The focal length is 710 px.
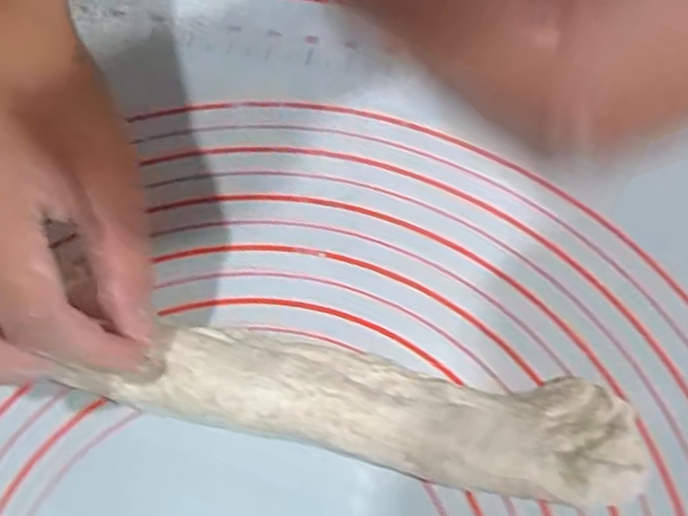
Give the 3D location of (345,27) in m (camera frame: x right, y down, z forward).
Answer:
(0.002, -0.113, 0.363)

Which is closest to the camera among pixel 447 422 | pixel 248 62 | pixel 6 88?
pixel 6 88

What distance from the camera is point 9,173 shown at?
8.46 inches

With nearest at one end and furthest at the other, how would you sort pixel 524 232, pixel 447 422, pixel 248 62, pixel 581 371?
pixel 447 422 → pixel 581 371 → pixel 524 232 → pixel 248 62

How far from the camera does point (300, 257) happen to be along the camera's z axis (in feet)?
1.04

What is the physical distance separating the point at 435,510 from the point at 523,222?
135mm

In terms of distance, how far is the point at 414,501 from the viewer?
26.8 centimetres

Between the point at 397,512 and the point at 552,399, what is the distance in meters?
0.08

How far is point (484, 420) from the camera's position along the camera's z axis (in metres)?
0.26

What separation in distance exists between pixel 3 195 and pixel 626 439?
0.756ft

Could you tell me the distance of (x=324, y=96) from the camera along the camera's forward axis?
349 mm

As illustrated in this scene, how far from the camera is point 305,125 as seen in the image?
1.132 ft

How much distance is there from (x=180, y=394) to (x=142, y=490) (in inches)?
1.86

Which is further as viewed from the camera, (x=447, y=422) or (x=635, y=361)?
(x=635, y=361)

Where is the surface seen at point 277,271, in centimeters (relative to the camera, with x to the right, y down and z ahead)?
(-2.9, 0.7, 31.3)

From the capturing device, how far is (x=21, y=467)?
0.28 m

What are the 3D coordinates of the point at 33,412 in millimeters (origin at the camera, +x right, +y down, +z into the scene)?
(-125, 63, 290)

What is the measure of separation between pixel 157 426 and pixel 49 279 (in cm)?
9.2

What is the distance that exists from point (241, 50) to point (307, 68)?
0.04 meters

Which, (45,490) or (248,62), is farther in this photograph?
(248,62)

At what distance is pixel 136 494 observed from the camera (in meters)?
0.28

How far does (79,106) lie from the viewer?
0.24m

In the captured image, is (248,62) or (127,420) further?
(248,62)
